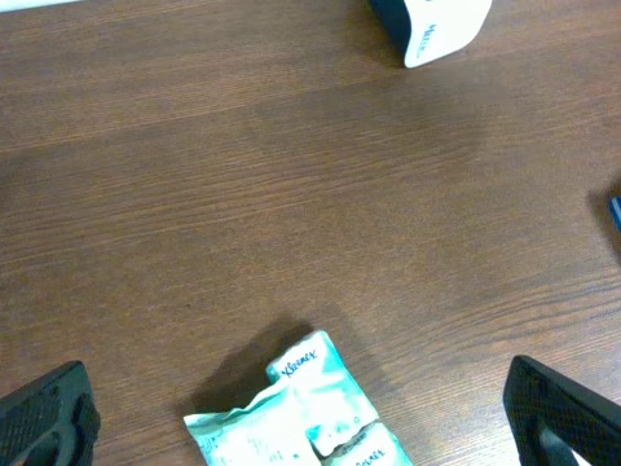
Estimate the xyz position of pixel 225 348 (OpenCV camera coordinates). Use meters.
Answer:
(-0.067, 0.092, 0.331)

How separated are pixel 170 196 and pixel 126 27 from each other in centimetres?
18.1

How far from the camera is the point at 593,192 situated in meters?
0.405

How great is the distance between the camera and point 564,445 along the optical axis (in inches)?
3.27

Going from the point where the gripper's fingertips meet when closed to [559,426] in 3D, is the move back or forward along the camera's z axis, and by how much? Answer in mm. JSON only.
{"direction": "back", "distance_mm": 18}

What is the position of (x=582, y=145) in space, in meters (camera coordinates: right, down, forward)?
(0.270, -0.087, 0.418)

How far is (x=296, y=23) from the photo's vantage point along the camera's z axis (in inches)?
16.64

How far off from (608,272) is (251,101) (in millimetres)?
363

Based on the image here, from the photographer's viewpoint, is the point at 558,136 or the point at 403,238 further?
the point at 558,136

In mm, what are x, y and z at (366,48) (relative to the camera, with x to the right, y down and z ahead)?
(56, -185, 423)

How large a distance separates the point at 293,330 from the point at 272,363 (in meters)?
0.038

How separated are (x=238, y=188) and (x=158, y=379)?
16.9 centimetres

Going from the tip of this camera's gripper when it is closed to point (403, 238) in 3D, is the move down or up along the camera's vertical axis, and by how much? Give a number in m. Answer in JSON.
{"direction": "up", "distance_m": 0.029}

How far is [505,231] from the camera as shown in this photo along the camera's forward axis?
38.4 centimetres

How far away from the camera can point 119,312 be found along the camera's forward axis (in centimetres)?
33.0

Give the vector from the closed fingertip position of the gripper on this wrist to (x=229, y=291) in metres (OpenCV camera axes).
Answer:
(-0.063, 0.014, 0.248)

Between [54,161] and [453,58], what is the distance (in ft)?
1.287

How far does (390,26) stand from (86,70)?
295 mm

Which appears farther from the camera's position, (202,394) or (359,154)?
(359,154)

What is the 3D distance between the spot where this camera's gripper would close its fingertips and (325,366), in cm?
22.1

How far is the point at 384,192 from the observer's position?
1.254 ft

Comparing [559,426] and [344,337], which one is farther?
[344,337]

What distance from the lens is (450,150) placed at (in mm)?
401

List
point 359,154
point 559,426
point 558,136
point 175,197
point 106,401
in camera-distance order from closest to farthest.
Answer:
point 559,426, point 106,401, point 175,197, point 359,154, point 558,136

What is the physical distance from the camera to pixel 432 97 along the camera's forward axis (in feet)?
1.362

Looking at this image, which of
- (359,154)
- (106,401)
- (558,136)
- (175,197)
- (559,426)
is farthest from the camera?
(558,136)

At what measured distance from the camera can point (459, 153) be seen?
0.401 metres
